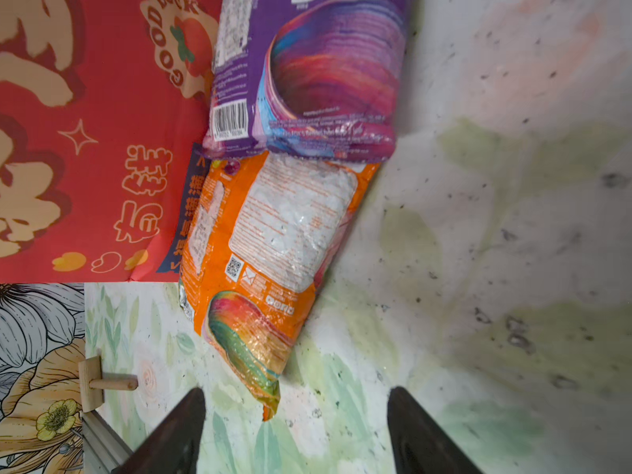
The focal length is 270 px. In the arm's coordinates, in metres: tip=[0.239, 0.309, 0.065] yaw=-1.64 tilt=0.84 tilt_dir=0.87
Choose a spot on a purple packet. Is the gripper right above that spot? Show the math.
Purple packet: pixel (307, 60)
Going straight down, the gripper lands at: (364, 355)
Offset right in the picture ≈ -0.010 m
Offset up in the picture ≈ 0.128 m
Picture right, in the arm's axes = (cos(yaw), sin(yaw)) = (cos(-1.64), sin(-1.64)) = (-0.069, -0.998)
Picture up, in the arm's axes = (-sin(yaw), cos(yaw)) = (0.998, -0.069)
Move = offset right × picture right + offset up × picture up = -0.010 × (-0.069, -0.998) + 0.128 × (0.998, -0.069) = (0.128, 0.001) m
Goal = tip + move = (0.239, 0.309) + (0.128, 0.001) = (0.367, 0.310) m
Distance to move = √(0.128² + 0.001²) = 0.128 m
Lined up (within 0.02 m)? 0.128 ≥ 0.02, so no
